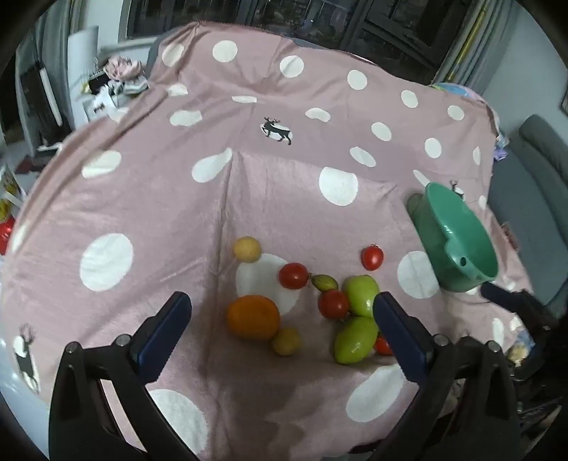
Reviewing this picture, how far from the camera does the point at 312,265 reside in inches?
9.71

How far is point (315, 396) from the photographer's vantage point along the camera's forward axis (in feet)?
0.45

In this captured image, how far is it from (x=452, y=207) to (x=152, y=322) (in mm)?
498

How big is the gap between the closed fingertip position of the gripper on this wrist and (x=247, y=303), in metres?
0.05

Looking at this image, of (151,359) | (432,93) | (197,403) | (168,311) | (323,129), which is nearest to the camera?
(151,359)

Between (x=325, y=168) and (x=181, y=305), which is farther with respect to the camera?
(x=325, y=168)

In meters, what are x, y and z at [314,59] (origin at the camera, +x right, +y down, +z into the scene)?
(0.085, -0.492, 0.472)

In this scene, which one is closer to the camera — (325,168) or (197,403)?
(197,403)

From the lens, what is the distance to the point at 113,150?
260 millimetres

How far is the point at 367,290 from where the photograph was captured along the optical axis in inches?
7.91

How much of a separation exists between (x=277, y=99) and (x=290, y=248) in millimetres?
475

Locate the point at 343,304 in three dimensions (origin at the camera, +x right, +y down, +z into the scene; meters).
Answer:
(0.057, 0.070, 0.198)

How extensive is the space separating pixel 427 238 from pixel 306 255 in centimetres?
18.5

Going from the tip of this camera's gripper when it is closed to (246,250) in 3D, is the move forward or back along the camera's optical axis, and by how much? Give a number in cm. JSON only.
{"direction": "forward", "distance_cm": 8.2}

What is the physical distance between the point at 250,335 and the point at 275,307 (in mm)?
31

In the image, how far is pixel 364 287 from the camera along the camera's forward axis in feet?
0.67

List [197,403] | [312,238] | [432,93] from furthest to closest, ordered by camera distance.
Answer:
[432,93]
[312,238]
[197,403]

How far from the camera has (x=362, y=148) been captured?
18.87 inches

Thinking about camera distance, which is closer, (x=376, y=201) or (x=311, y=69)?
(x=376, y=201)

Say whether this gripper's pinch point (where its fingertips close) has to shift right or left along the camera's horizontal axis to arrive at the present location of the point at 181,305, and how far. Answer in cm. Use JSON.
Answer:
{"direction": "left", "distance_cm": 5.0}

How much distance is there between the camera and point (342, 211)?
315 millimetres

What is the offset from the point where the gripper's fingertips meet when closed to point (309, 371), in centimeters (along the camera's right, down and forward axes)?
(2.0, 7.9, 2.0)

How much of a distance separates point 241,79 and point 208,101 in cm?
14.4

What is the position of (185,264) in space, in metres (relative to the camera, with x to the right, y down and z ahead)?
(-0.088, 0.029, 0.177)

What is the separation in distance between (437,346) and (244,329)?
0.13 m

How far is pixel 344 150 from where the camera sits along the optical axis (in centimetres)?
44.4

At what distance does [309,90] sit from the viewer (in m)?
0.52
